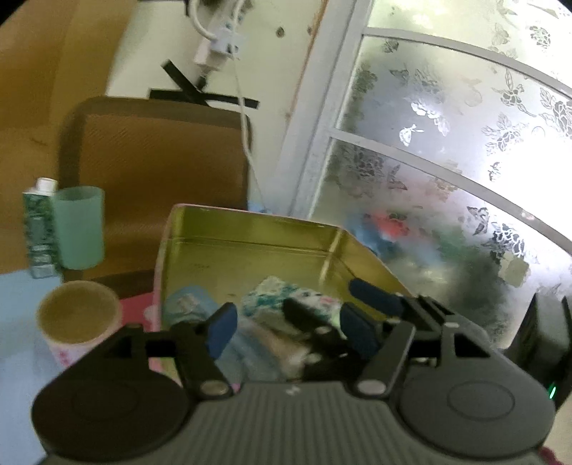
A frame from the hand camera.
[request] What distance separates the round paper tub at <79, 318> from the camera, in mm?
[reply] 161 mm
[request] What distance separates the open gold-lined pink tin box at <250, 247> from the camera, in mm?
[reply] 451 mm
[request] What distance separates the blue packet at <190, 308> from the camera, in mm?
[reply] 236 mm
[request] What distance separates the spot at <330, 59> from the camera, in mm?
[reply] 513 mm
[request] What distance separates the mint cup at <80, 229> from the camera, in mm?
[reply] 273 mm
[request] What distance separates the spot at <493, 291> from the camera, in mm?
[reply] 388 mm
